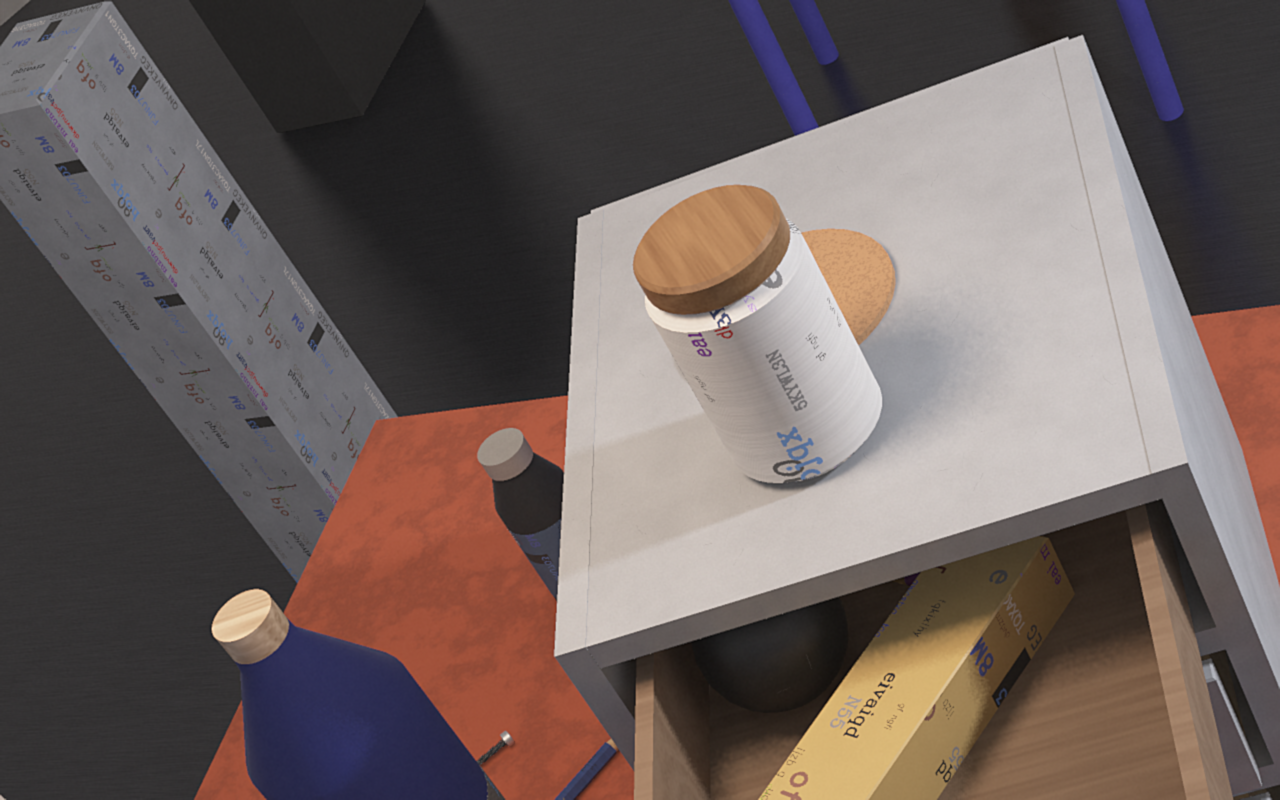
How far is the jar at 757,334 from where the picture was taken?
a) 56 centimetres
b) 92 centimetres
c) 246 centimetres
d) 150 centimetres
b
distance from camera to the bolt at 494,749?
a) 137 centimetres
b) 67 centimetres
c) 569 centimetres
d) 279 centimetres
a
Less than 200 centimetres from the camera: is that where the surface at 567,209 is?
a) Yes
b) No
b
